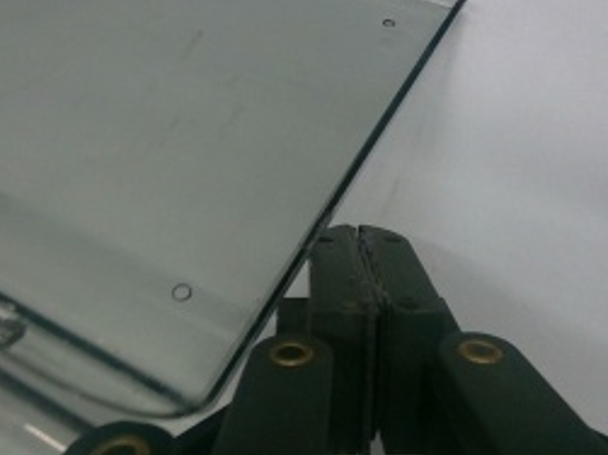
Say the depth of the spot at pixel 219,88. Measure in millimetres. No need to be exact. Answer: 141 mm
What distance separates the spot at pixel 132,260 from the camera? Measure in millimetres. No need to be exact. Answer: 124 mm
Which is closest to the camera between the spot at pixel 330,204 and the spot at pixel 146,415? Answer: The spot at pixel 146,415
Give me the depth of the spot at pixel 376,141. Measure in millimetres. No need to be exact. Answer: 129 mm
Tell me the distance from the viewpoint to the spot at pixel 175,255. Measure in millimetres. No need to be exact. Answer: 123 mm
